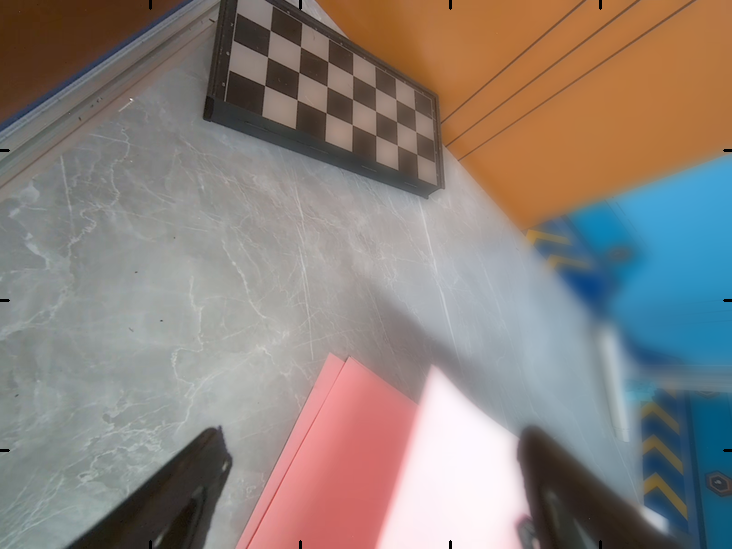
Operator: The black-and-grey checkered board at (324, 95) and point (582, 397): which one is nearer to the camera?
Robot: The black-and-grey checkered board at (324, 95).
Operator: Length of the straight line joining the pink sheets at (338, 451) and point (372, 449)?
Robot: 4.3 cm.
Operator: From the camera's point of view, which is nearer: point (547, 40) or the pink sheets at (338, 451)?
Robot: The pink sheets at (338, 451).
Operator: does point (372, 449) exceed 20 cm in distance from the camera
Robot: Yes.
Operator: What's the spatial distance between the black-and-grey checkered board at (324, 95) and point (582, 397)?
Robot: 69.8 cm.
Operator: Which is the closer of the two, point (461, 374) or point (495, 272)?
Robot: Point (461, 374).
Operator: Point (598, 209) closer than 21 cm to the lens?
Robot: No.
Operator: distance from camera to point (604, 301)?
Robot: 70.2 cm.
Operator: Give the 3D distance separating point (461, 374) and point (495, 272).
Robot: 19.1 cm.
